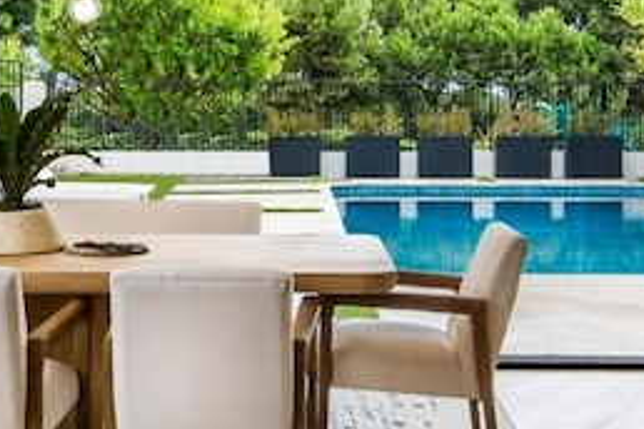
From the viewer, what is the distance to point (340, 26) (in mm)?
12128

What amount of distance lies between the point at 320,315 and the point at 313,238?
59cm

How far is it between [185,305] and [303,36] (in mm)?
9729

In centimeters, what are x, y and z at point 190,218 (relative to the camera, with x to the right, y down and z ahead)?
(-53, 1, 427)

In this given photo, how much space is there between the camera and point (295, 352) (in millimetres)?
2821

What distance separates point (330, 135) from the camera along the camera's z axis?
37.5ft

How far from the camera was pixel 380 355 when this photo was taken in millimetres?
3426

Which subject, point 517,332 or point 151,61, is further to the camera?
point 151,61

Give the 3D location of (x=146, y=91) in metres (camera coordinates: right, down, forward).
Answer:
(-1.75, -1.22, 10.36)

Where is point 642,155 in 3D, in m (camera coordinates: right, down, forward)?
(3.32, -0.63, 11.33)

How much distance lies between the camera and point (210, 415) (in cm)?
276

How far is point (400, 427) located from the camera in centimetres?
424

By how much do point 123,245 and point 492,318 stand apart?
3.95 feet

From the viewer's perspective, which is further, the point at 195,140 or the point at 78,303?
the point at 195,140

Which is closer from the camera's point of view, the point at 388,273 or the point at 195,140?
the point at 388,273

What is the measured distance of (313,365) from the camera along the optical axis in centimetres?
320

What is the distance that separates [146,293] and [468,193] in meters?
8.80

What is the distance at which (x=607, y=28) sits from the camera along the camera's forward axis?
1180cm

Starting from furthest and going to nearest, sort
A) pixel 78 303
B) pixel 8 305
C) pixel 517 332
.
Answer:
pixel 517 332 → pixel 78 303 → pixel 8 305

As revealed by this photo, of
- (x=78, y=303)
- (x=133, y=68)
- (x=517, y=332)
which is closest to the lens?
(x=78, y=303)

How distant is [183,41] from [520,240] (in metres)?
7.43

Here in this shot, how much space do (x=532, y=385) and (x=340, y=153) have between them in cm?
668

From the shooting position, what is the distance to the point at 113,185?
9.55m
